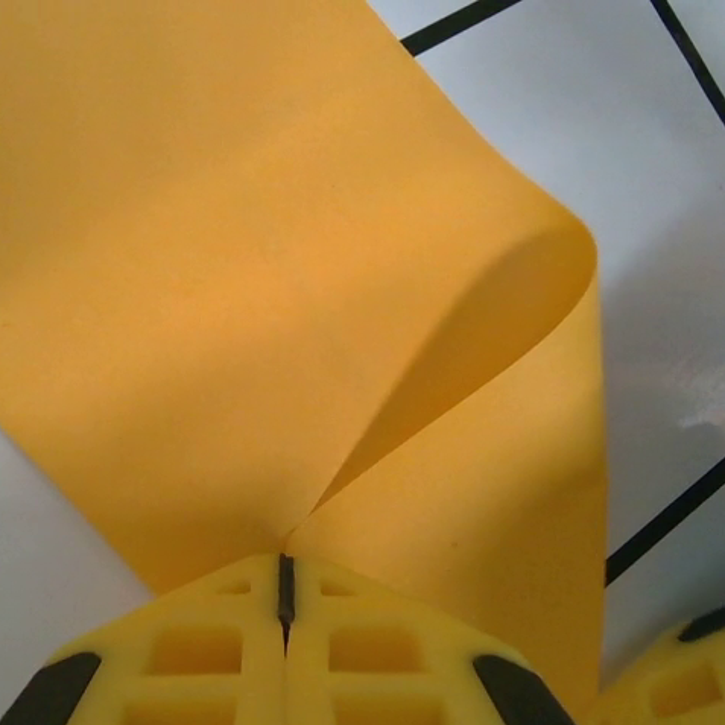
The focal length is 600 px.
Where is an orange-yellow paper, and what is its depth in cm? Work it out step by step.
Location: (208, 243)
Opposite edges: (70, 498), (469, 125)
Apparent size = sqrt((469 - 70)^2 + (498 - 125)^2) = 546 px
Physical size: about 9.5 cm
Depth = focal length * physical size / apparent size = 600 * 9.5 / 546 = 10.4 cm
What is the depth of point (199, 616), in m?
0.072
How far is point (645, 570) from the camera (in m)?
0.109
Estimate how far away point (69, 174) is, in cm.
9.5
